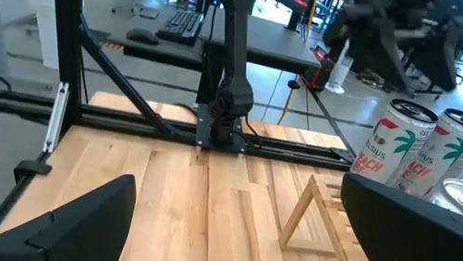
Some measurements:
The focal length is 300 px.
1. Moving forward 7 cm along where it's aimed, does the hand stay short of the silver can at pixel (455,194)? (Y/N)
Y
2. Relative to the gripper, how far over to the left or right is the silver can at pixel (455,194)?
Maybe 22.1 cm right.
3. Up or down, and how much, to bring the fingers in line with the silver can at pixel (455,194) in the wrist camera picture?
Go 9.9 cm down.
